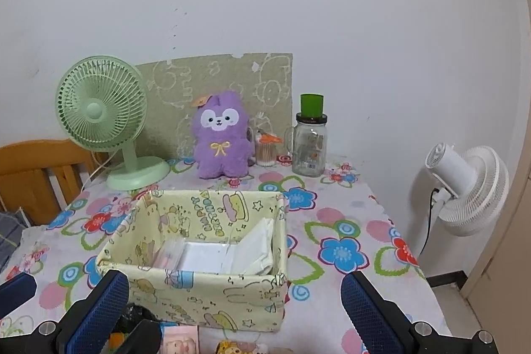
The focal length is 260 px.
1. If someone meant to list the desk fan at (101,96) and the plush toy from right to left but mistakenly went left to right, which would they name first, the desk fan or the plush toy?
the desk fan
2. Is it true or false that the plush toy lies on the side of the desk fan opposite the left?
true
